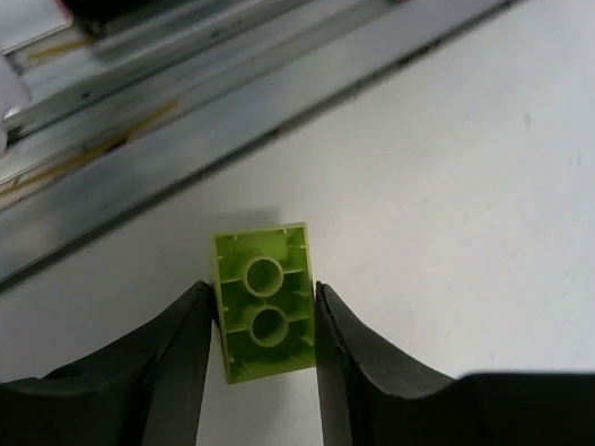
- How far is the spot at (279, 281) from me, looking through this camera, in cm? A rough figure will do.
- It's about 14 cm away.
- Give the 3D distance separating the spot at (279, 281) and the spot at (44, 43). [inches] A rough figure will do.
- About 4 in.
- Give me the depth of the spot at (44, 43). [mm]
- It's 144 mm away.
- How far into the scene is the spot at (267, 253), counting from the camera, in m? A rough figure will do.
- Around 0.14 m.
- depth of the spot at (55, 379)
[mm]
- The depth is 67 mm.
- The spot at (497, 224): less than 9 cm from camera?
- No
